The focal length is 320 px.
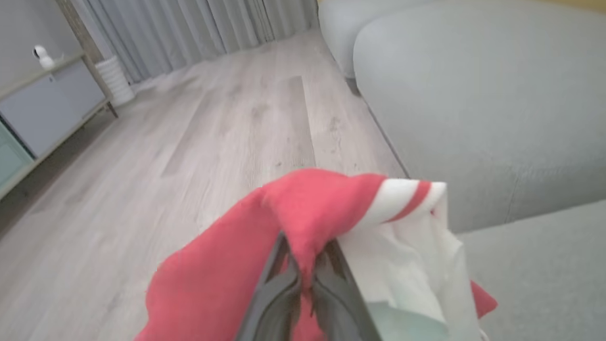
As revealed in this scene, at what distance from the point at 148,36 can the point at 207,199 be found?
2809mm

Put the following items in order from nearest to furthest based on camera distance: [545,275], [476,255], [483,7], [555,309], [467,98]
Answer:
[555,309]
[545,275]
[476,255]
[467,98]
[483,7]

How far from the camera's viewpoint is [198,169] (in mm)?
1463

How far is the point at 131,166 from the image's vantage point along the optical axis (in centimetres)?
169.9

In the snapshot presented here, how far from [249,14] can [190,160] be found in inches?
88.17

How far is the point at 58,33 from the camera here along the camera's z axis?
8.547ft

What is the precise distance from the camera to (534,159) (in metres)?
0.447

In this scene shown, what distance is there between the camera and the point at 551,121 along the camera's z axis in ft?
1.575

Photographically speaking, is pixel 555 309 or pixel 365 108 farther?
pixel 365 108

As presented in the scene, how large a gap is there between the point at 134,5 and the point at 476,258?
3.773 m

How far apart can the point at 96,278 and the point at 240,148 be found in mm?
780

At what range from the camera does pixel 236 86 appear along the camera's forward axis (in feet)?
7.774

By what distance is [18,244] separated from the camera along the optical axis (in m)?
1.355

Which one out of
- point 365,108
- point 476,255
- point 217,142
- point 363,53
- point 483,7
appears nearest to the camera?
point 476,255

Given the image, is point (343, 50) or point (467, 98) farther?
point (343, 50)

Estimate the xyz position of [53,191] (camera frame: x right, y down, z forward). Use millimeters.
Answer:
(-1362, 113, 1726)

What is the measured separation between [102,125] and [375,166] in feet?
7.649

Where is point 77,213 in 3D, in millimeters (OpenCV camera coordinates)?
(-1022, 196, 1431)

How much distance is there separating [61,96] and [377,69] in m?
2.016

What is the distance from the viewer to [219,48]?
11.264 feet

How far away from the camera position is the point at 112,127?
2.425 metres

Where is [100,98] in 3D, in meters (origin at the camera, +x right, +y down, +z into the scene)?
(-1.504, -0.537, 2.441)

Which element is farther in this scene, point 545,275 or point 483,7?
point 483,7
